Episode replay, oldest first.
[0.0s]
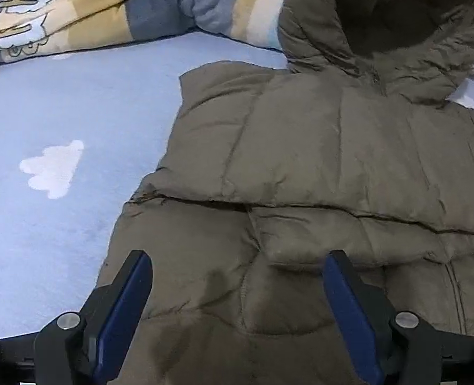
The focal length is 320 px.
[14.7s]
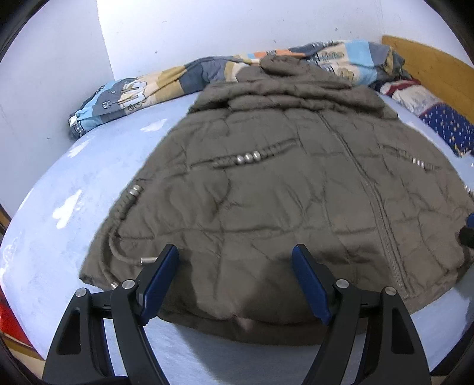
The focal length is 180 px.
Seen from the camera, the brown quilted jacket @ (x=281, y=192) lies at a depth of 0.152 metres.
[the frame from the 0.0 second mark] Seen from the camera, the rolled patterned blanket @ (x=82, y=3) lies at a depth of 0.408 metres.
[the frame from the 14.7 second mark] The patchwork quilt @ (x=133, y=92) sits 0.557 metres from the camera.
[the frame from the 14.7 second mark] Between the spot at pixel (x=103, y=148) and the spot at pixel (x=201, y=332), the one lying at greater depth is the spot at pixel (x=103, y=148).
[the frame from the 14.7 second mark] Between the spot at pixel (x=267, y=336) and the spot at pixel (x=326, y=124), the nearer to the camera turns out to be the spot at pixel (x=267, y=336).
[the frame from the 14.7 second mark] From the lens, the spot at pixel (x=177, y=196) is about 0.156 metres away.
